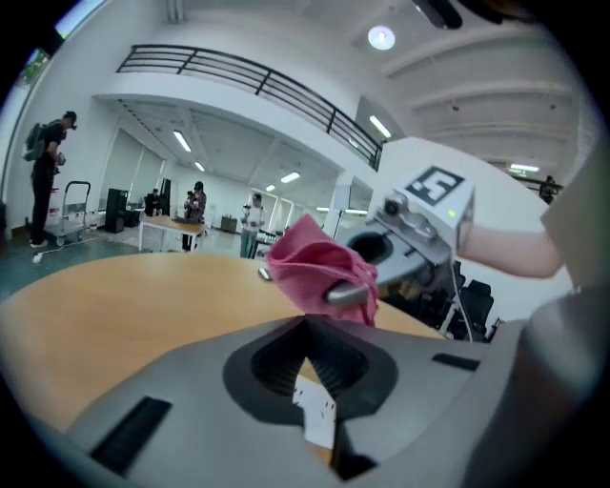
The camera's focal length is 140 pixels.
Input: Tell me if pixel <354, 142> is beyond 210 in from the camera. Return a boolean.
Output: False
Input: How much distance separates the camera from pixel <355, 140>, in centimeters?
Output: 286.8 cm
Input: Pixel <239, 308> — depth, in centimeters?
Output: 25.7 cm
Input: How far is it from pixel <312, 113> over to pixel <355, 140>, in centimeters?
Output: 118.4 cm
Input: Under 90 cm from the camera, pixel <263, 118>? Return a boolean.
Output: False
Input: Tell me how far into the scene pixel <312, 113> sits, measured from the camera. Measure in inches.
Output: 92.1 in
